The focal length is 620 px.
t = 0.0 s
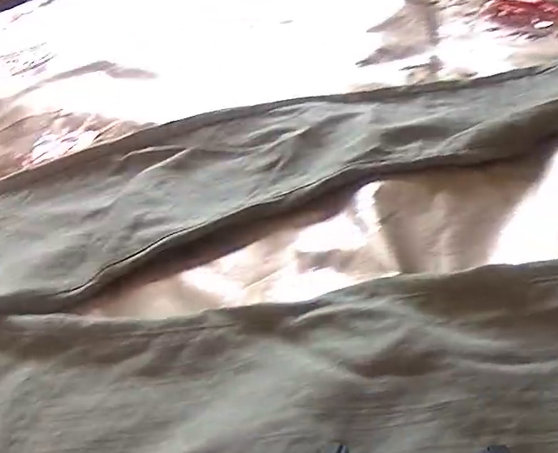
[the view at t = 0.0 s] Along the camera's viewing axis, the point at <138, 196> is 431 mm out.
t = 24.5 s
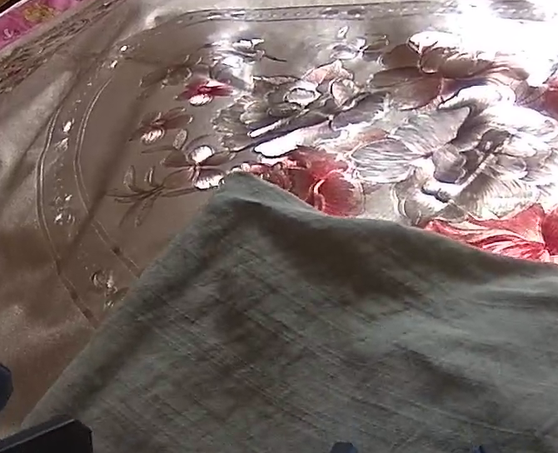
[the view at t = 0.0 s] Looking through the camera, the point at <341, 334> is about 267 mm away.
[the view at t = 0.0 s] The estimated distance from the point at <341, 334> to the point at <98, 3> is 972 mm.
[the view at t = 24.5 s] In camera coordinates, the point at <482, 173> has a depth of 305 mm.
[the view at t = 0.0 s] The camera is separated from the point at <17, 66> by 855 mm.
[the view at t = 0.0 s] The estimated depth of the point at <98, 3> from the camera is 1046 mm.
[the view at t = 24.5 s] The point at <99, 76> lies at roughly 516 mm from the camera.
